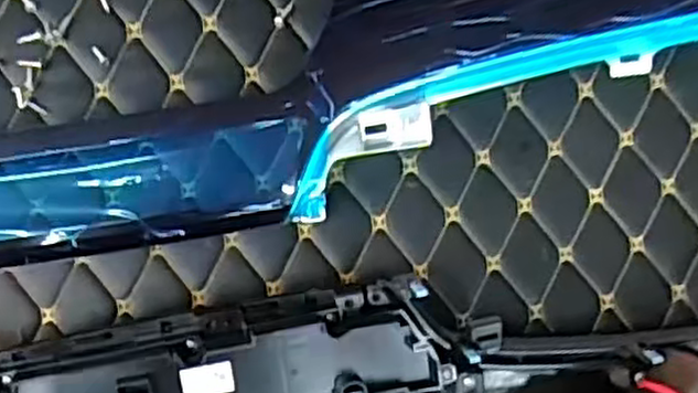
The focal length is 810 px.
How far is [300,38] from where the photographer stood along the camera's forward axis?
554 mm

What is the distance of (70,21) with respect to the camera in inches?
20.88

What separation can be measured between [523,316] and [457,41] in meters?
0.186

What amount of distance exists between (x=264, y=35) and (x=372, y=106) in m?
0.092

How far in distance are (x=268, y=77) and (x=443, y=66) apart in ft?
0.371

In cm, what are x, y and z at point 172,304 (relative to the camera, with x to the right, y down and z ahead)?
(-11.8, 7.1, 52.4)

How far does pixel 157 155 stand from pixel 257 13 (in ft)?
0.377

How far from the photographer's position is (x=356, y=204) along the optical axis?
21.77 inches

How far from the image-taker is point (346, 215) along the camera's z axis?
55.2 cm

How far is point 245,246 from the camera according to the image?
538mm

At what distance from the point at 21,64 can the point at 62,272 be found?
138mm

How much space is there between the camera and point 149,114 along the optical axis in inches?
21.07

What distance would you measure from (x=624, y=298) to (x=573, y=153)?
0.104 meters

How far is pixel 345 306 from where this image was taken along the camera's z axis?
1.601 feet

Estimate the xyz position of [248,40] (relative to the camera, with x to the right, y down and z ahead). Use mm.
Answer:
(-69, -102, 551)

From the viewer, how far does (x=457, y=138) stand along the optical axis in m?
0.570

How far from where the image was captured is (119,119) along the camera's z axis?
0.530 metres

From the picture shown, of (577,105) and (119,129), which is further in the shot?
(577,105)

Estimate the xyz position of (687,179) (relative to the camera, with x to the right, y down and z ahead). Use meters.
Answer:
(0.226, -0.008, 0.591)
